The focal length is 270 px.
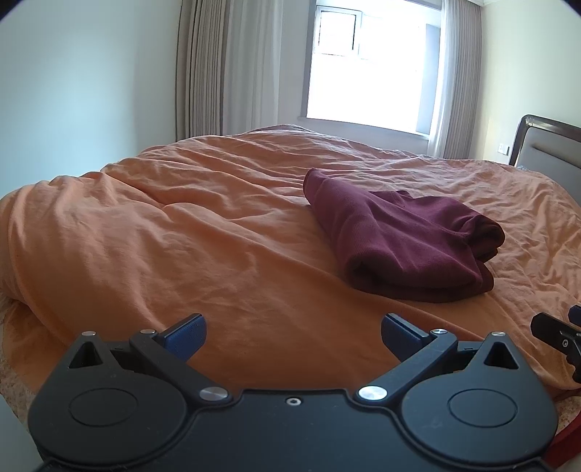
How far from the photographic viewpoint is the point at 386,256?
8.77 inches

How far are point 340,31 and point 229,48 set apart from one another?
130.6 cm

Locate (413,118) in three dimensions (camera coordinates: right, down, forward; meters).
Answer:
(1.428, -1.564, 2.712)

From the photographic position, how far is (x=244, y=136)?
75.0 cm

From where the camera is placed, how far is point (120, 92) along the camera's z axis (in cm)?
150.5

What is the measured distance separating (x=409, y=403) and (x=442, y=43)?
3282 mm

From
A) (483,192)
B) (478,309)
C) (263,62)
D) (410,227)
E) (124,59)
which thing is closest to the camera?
(478,309)

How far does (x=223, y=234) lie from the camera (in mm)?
287

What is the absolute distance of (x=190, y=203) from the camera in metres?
0.401

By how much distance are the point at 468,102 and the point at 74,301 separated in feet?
10.578

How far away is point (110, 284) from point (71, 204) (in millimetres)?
201

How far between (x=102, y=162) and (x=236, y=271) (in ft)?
6.418

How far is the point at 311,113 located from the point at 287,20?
1.105m

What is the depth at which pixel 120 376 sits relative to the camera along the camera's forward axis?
5.9 cm

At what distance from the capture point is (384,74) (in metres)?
2.516

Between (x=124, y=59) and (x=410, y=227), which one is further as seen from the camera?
(x=124, y=59)

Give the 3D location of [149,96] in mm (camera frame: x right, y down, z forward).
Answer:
(-1276, -1375, 1900)

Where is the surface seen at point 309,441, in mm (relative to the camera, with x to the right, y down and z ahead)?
(4, 39, 46)

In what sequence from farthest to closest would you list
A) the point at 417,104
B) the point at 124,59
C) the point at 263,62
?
the point at 417,104 → the point at 263,62 → the point at 124,59

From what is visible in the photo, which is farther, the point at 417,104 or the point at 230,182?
the point at 417,104

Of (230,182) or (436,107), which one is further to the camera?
(436,107)

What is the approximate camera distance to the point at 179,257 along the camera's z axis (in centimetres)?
25.6

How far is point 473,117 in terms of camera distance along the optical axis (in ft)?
7.089
